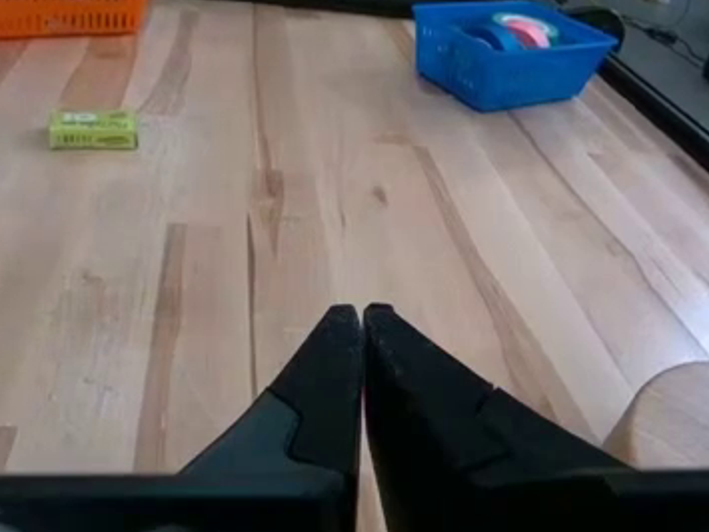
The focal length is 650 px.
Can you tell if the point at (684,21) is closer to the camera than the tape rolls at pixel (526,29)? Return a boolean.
false
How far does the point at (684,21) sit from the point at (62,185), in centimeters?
408.8 cm
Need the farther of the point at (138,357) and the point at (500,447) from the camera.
the point at (138,357)
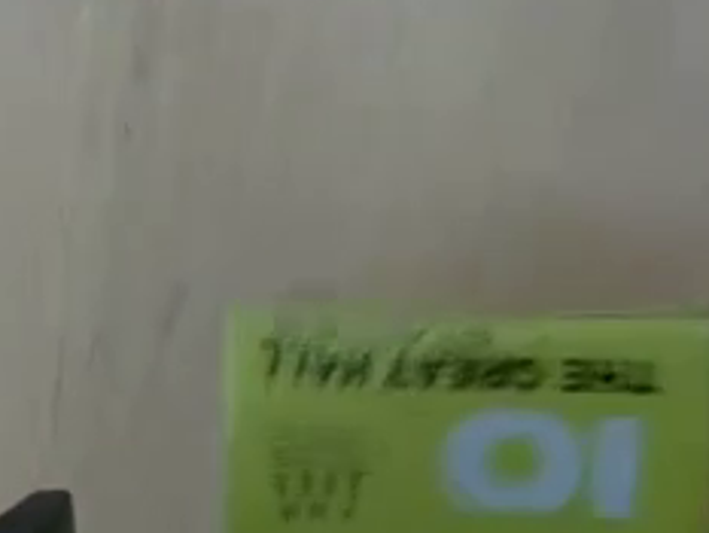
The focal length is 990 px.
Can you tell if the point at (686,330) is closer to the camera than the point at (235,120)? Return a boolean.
true
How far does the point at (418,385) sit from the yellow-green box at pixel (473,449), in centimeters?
0.9 cm
